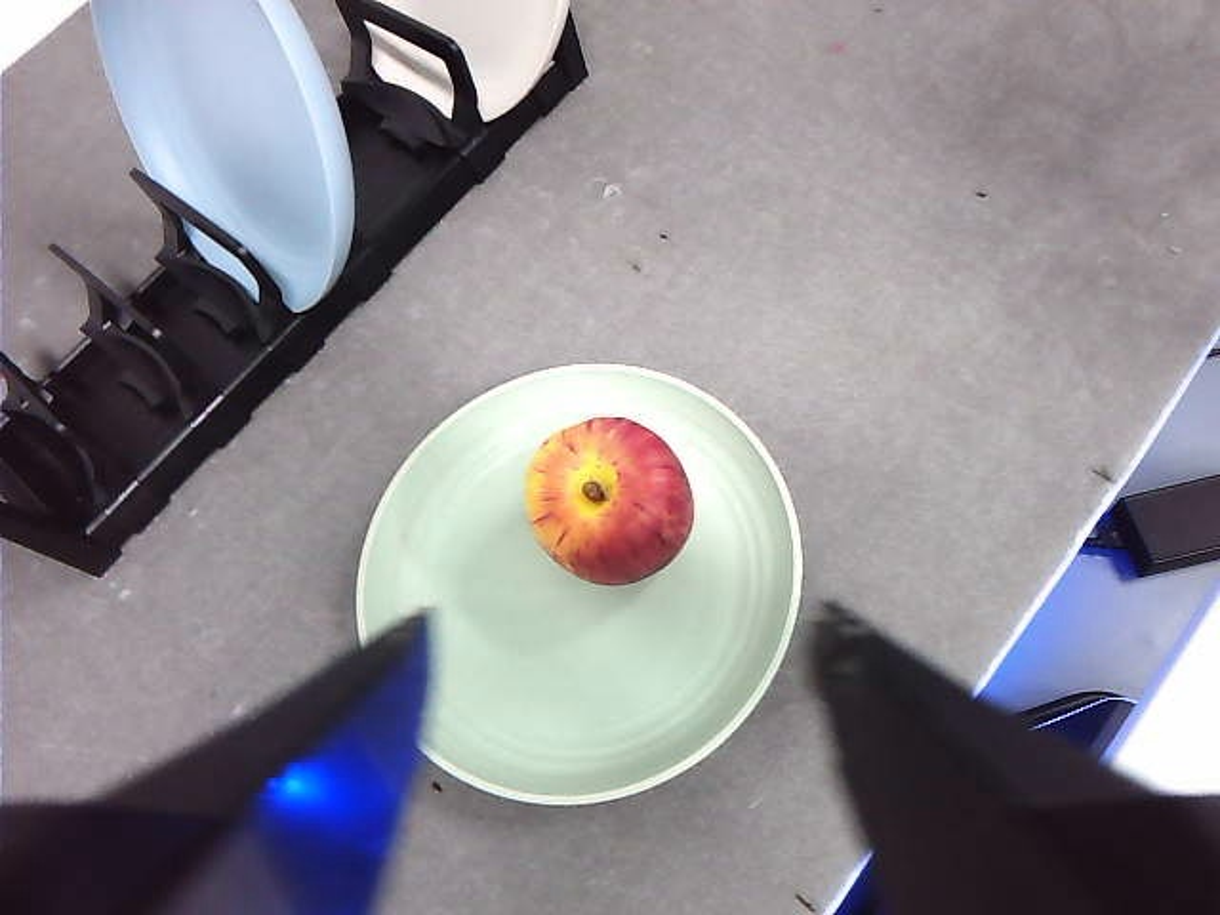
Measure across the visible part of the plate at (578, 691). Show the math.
Actual size: about 19.8 cm
Edge pixels: (480, 396), (689, 766)
Apparent size = sqrt((689 - 480)^2 + (766 - 396)^2) = 425 px
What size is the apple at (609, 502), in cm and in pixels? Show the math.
Actual size: about 7.3 cm
Edge pixels: (581, 424), (637, 580)
Apparent size = sqrt((637 - 581)^2 + (580 - 424)^2) = 166 px
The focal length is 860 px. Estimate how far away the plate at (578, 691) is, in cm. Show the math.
Distance from the camera = focal length * actual size / apparent size = 860 * 19.8 / 425 = 40.1 cm
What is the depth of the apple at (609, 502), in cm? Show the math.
Distance from the camera = focal length * actual size / apparent size = 860 * 7.3 / 166 = 37.8 cm
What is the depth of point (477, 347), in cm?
47.6
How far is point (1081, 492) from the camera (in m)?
0.386
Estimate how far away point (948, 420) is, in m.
0.411
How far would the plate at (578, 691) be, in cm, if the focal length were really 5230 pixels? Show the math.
Distance from the camera = focal length * actual size / apparent size = 5230 * 19.8 / 425 = 243.7 cm
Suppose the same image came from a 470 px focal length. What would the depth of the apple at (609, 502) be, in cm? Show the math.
Distance from the camera = focal length * actual size / apparent size = 470 * 7.3 / 166 = 20.7 cm
